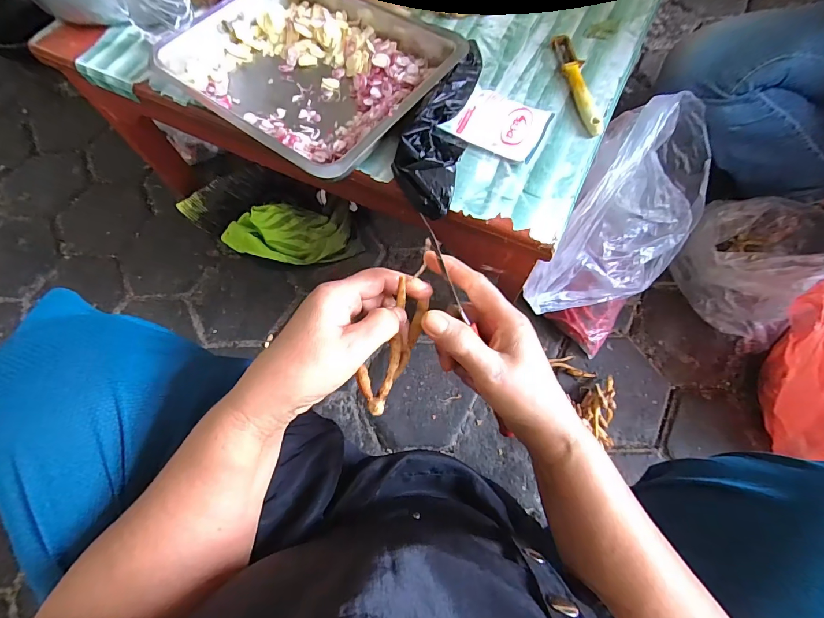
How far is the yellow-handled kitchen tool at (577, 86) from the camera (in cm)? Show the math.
Edges: (560, 35), (597, 135)
Actual size parallel to the image plane ≈ 13.7 cm
Size in pixels = √((597 - 560)² + (135 - 35)²) = 107 px
Focal length ≈ 380 px
Depth = focal length · actual size / size in pixels = 380 · 13.7 / 107 = 48.7 cm
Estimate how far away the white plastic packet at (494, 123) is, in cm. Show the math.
Edges: (438, 126), (551, 114)
Actual size parallel to the image plane ≈ 14.1 cm
Size in pixels = √((551 - 438)² + (126 - 114)²) = 114 px
Depth = focal length · actual size / size in pixels = 380 · 14.1 / 114 = 47.0 cm
